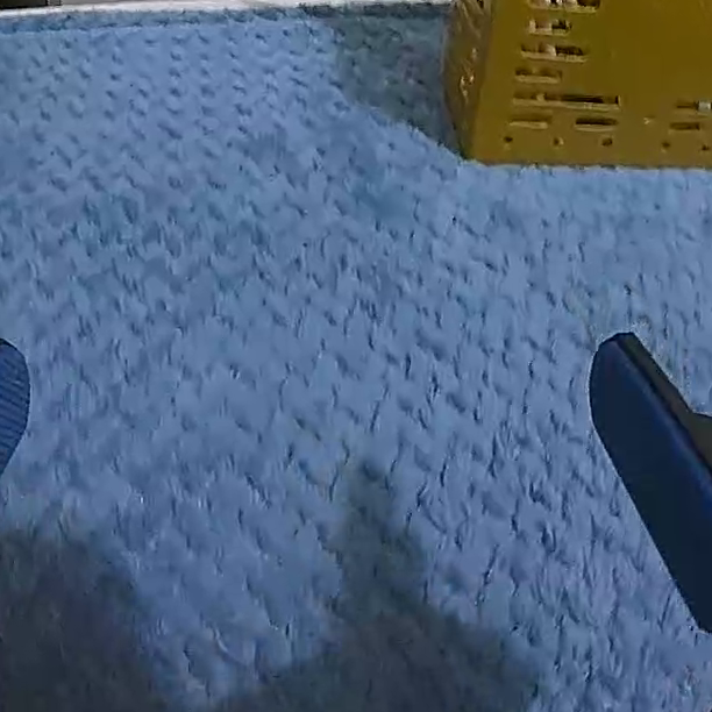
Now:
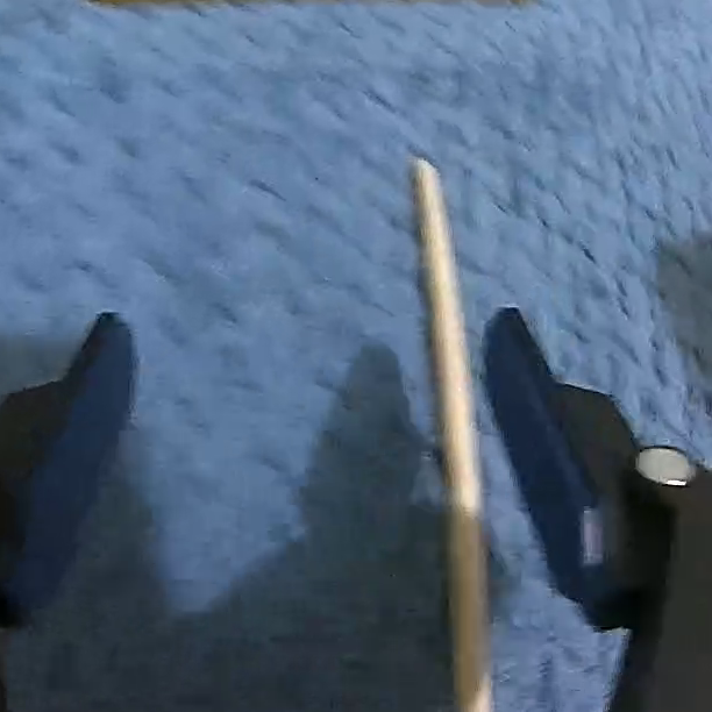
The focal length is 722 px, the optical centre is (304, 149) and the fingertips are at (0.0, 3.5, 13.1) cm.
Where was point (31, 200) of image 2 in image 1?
[473, 295]
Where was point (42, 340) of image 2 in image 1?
[511, 392]
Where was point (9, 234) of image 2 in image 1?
[463, 318]
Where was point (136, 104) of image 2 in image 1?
[528, 233]
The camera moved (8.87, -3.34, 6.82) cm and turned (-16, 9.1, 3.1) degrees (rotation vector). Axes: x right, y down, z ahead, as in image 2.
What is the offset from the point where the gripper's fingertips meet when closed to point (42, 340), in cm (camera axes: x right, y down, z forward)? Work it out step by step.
Match in image 1: (511, 392)
Lens distortion: too large to triangulate
Depth by eye ≈ 15.2 cm
Right of the camera ≈ -6.0 cm
Down from the camera ≈ 4.3 cm
Offset = (right, down, depth) − fingertips = (-6.0, 4.3, 15.2) − (0.0, 3.5, 13.1) = (-6.0, 0.8, 2.1) cm
Between the fingers? no
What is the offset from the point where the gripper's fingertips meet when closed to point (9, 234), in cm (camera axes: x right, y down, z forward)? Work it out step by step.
Match in image 1: (463, 318)
Lens distortion: too large to triangulate
Depth by eye ≈ 16.8 cm
Right of the camera ≈ -7.3 cm
Down from the camera ≈ 2.1 cm
Offset = (right, down, depth) − fingertips = (-7.3, 2.1, 16.8) − (0.0, 3.5, 13.1) = (-7.3, -1.4, 3.7) cm
Between the fingers? no
